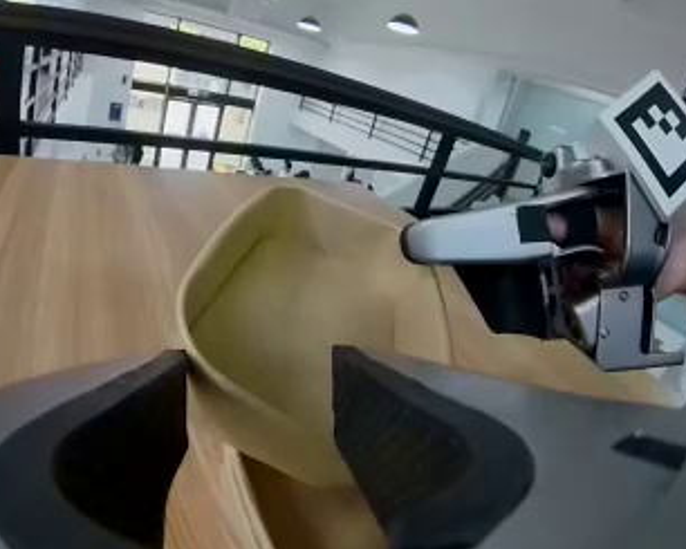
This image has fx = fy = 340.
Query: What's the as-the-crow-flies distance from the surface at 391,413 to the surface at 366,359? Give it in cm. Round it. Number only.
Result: 2
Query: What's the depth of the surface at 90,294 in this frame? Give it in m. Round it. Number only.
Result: 0.26
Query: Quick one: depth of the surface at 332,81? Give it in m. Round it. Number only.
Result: 0.77
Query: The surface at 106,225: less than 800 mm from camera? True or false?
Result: True.
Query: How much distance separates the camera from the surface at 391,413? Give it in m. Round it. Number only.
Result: 0.09
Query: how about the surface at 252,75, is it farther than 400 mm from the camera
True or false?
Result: True.
